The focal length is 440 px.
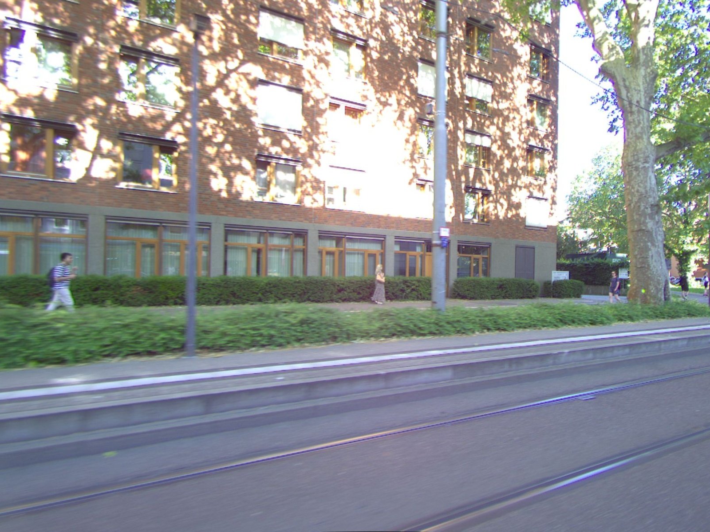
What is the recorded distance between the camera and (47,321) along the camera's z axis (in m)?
6.01

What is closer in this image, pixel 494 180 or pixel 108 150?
pixel 108 150

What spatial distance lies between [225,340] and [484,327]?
17.3ft

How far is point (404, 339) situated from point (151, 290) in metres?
10.9

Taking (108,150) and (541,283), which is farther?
(541,283)

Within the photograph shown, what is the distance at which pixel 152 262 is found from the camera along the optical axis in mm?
17040

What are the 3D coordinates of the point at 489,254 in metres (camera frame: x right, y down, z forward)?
(7.85, -0.64, 25.10)

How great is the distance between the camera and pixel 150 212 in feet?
55.4

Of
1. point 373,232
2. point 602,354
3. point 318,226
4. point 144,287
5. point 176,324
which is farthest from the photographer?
point 373,232

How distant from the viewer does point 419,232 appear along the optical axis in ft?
74.5

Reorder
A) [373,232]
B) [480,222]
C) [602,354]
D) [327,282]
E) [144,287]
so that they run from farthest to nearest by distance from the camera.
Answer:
[480,222]
[373,232]
[327,282]
[144,287]
[602,354]

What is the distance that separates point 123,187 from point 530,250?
21975 mm

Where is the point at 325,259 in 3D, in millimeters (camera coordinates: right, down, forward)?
(-1351, -301, 20830)

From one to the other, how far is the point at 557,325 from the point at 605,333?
1.74 metres

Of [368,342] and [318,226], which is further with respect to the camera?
[318,226]

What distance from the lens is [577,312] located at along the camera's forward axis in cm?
1061

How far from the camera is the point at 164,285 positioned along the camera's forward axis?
51.0 feet

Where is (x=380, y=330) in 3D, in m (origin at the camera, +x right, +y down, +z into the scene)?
(0.47, 1.16, 8.09)

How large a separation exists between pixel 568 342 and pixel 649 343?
6.90 ft

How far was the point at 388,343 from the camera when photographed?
707 cm

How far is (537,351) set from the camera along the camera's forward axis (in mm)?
6367

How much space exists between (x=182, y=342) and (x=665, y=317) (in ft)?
39.9

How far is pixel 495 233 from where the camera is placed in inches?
997
